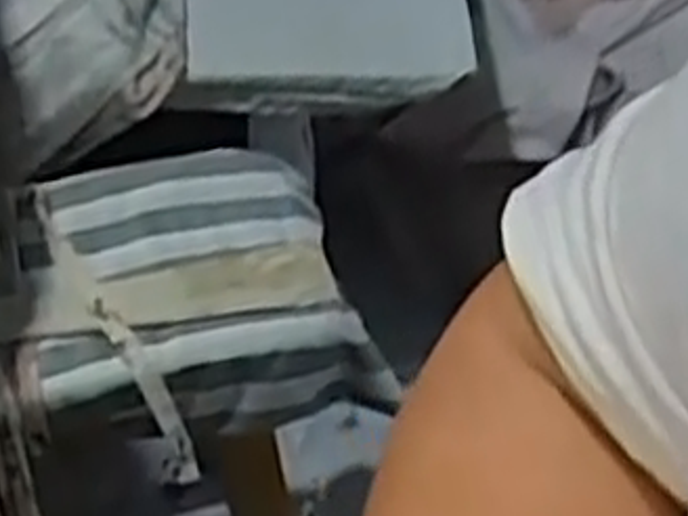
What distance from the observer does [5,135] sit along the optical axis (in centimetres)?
99.9

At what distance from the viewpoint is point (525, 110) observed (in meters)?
1.31

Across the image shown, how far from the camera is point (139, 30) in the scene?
39.37 inches

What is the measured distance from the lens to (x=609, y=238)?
12.55 inches

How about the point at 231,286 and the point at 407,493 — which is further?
the point at 231,286

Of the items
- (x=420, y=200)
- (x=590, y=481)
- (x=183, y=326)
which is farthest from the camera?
(x=420, y=200)

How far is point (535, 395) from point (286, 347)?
18.76 inches

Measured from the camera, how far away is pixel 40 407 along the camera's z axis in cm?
78.4

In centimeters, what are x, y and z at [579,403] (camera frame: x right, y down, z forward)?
(5.6, 3.5, 34.4)

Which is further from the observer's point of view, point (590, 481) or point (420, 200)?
point (420, 200)

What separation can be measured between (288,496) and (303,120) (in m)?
0.33

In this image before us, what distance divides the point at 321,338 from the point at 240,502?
43.4cm

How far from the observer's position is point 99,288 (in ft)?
2.73

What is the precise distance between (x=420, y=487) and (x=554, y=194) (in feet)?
0.26

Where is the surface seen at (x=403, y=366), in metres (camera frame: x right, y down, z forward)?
(0.060, 0.110, 1.455)

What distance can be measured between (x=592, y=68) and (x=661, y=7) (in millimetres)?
116

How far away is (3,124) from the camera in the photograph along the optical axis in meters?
1.00

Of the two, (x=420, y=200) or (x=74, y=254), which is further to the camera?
(x=420, y=200)

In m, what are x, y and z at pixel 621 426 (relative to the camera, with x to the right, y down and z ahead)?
(0.063, 0.038, 0.328)

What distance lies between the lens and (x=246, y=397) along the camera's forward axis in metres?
0.83

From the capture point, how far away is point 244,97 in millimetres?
1062

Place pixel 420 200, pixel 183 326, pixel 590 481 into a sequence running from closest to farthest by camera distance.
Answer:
pixel 590 481 < pixel 183 326 < pixel 420 200

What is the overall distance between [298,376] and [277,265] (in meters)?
0.07
